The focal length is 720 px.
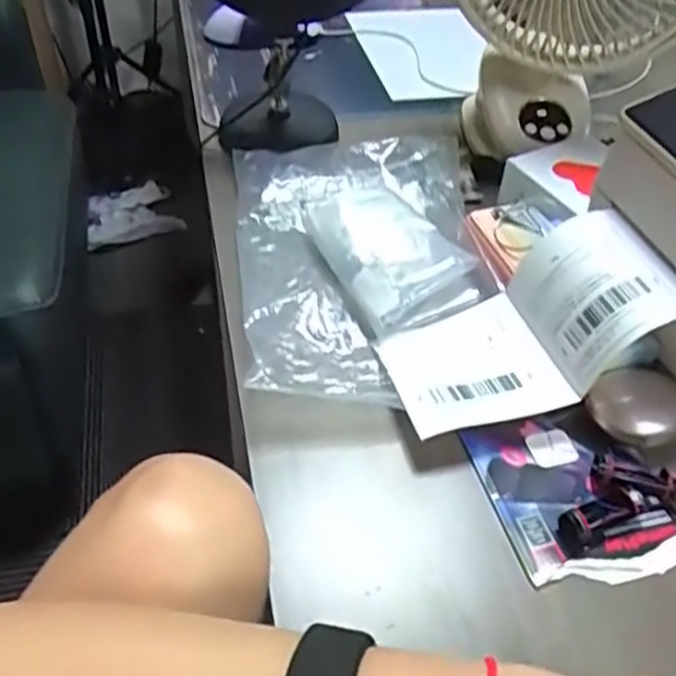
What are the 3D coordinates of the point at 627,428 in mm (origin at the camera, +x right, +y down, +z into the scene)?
(173, 54, 432)

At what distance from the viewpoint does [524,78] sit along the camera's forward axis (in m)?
0.629

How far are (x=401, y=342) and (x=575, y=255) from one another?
0.125 m

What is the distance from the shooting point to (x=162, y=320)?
1.576 m

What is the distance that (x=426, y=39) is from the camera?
0.813 m

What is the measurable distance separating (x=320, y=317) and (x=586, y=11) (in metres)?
0.332

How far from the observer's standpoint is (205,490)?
14.23 inches

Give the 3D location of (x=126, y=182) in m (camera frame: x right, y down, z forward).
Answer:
(-0.536, -0.394, 1.825)

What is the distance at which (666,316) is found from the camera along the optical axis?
406 mm

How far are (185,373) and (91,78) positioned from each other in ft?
3.193

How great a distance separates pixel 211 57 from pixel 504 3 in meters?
0.326

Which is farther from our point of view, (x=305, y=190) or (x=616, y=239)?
(x=305, y=190)

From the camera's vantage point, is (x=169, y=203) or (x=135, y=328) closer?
(x=135, y=328)

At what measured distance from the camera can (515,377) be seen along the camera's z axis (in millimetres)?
450

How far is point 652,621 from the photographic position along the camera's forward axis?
369mm

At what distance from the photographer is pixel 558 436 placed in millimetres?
439

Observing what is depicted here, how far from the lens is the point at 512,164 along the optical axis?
576mm

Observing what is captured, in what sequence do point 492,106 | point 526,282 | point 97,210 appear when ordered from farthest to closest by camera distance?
point 97,210 → point 492,106 → point 526,282

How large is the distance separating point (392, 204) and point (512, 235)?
0.091 meters

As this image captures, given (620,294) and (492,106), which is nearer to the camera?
(620,294)

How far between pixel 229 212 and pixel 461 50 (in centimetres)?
39.7

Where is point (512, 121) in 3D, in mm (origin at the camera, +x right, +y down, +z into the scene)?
(154, -191, 637)

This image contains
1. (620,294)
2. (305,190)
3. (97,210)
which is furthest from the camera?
(97,210)
